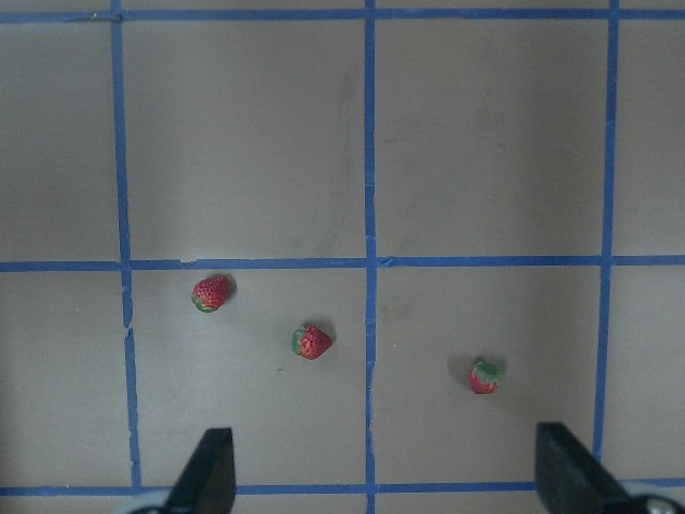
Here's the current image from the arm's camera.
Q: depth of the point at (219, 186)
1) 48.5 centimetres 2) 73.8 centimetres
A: 1) 48.5 centimetres
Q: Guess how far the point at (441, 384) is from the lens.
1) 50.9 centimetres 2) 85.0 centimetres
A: 1) 50.9 centimetres
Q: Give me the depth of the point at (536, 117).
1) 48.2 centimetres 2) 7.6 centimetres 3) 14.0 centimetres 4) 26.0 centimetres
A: 1) 48.2 centimetres
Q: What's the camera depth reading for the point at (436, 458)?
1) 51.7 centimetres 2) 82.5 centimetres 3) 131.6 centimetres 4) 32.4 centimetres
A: 1) 51.7 centimetres
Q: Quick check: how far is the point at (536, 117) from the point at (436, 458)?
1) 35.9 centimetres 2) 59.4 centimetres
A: 1) 35.9 centimetres
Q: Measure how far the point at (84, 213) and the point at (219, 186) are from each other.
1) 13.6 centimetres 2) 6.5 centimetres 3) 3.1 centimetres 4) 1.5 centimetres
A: 1) 13.6 centimetres
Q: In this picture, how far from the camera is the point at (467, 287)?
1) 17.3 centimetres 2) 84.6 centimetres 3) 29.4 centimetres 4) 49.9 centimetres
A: 4) 49.9 centimetres
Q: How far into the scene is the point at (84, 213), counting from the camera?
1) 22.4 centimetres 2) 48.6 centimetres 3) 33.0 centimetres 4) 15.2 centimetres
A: 2) 48.6 centimetres
